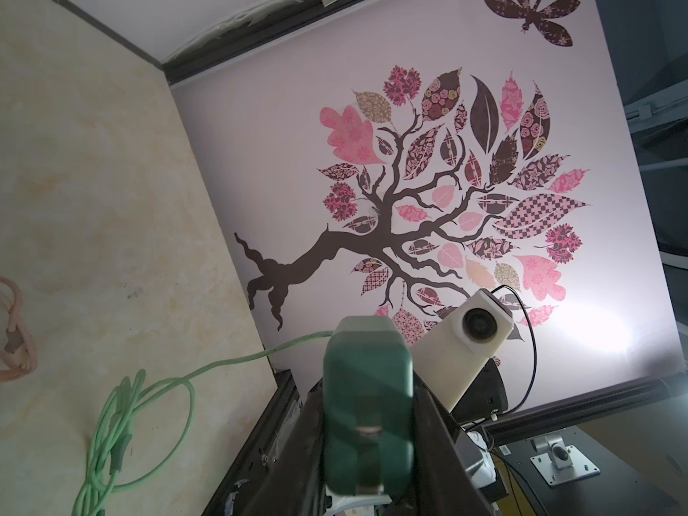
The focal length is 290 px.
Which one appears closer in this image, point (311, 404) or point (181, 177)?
point (311, 404)

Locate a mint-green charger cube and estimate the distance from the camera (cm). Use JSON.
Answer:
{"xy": [367, 392], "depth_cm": 8.3}

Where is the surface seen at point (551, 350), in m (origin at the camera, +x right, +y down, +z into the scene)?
(0.508, 0.210, 0.676)

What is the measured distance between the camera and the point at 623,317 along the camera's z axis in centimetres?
64.3

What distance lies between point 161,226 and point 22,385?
0.266m

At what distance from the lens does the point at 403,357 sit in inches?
3.29

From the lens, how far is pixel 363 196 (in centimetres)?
68.8

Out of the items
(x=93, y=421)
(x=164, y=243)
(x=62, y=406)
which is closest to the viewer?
(x=62, y=406)

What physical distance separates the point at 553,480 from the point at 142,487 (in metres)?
0.795

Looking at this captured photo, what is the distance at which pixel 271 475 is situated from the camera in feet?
0.216

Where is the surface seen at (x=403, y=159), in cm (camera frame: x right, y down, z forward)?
(14.5, -22.0, 66.4)

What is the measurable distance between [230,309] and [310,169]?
0.344 meters

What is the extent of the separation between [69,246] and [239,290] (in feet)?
1.089

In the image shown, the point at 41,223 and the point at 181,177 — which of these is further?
the point at 181,177

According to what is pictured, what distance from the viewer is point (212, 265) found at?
600mm

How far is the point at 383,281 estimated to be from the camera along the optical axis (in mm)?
710

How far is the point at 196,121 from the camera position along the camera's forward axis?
0.718 meters

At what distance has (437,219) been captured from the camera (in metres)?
0.672
